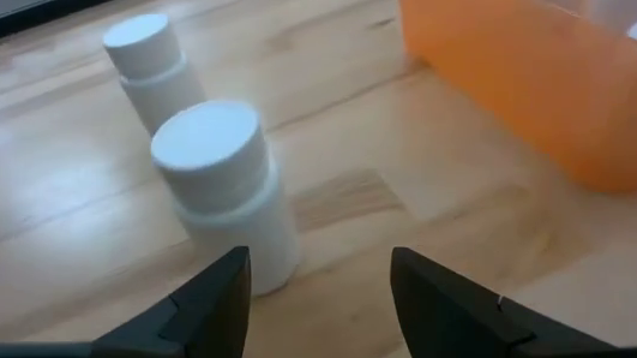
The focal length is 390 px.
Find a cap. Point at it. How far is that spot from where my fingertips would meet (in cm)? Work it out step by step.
Where the fingertips would meet: at (322, 264), depth: about 11.0 cm
Cap: at (143, 48), depth: about 18.8 cm
Forward = object depth - fingertip depth = 18.8 - 11.0 = 7.8 cm
Right of the fingertips: about -8.0 cm
Down from the fingertips: about -9.1 cm
Straight-line distance = sqrt(forward^2 + right^2 + down^2) = sqrt(7.8^2 + (-8.0)^2 + (-9.1)^2) = 14.4 cm
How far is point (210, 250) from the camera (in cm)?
14.4
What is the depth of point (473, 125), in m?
0.208
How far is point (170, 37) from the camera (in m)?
0.194
